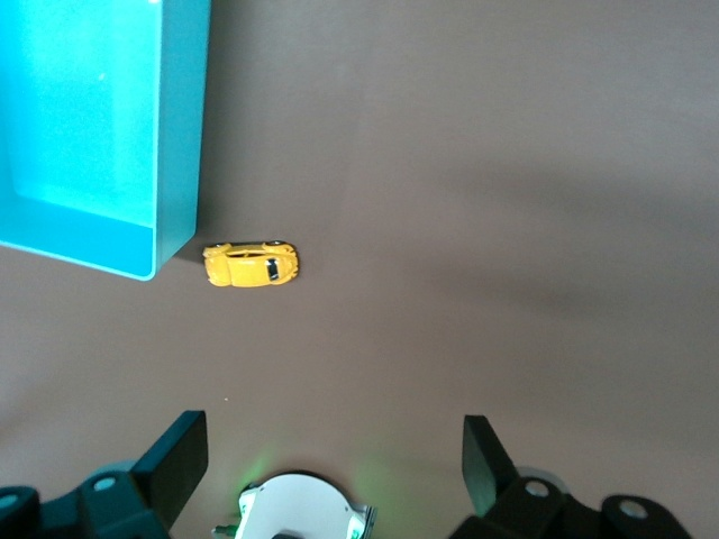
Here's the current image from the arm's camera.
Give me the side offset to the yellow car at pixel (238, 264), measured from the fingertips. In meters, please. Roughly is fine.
0.13 meters to the left
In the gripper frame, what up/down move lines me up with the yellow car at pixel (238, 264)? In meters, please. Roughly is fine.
0.05 meters up
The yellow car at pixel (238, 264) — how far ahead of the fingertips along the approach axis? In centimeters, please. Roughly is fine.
about 31 centimeters
